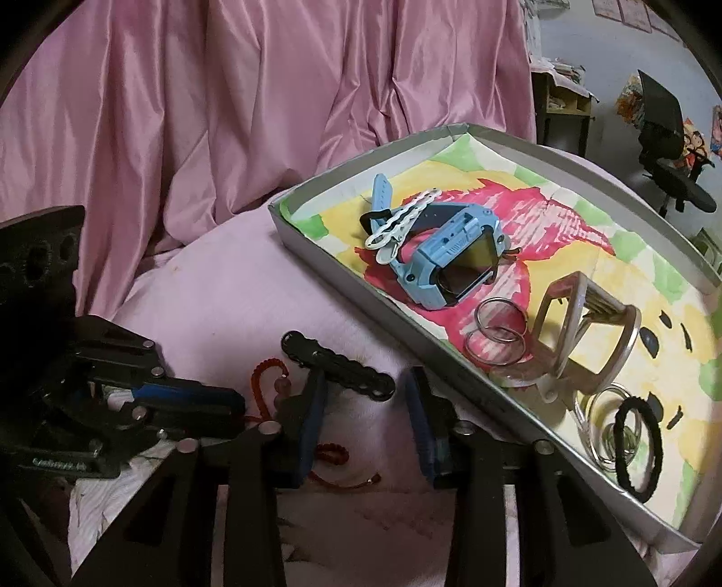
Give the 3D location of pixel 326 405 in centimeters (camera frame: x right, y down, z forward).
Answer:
(-1.4, 4.0, 10.3)

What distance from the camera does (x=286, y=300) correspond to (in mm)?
146

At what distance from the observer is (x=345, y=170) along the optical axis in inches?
7.76

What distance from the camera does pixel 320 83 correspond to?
356 millimetres

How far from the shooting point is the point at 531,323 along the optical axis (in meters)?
0.127

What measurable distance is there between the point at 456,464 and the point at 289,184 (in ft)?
1.320

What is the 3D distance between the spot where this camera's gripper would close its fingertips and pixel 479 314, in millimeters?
68

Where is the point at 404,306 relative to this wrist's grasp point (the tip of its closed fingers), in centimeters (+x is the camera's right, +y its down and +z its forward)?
(2.0, -3.6, 0.9)

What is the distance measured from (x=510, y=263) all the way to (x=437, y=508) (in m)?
0.140

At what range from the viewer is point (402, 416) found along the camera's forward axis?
0.331ft

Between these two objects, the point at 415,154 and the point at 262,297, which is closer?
the point at 262,297

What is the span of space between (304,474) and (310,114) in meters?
0.439

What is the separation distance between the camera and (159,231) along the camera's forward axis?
390mm

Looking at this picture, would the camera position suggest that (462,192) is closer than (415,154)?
Yes

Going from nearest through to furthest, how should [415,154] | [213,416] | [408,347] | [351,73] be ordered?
[213,416] < [408,347] < [415,154] < [351,73]

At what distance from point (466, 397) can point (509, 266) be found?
92mm

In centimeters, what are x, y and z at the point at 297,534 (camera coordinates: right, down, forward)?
(-2.3, 8.1, 7.0)

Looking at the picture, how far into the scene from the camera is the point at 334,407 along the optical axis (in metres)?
0.104

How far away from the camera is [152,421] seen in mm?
86

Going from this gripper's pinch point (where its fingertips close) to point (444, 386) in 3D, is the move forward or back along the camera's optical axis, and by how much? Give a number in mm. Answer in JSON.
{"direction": "back", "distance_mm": 21}

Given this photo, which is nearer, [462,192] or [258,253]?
[258,253]

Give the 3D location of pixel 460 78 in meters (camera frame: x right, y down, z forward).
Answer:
(0.290, -0.669, 0.578)

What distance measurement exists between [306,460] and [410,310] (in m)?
0.088

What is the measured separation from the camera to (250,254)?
17.9 centimetres

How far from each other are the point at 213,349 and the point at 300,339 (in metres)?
0.047

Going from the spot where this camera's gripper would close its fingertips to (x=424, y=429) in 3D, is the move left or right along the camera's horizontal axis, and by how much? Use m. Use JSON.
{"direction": "right", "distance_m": 0.018}

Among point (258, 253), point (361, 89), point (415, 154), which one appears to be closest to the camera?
point (258, 253)
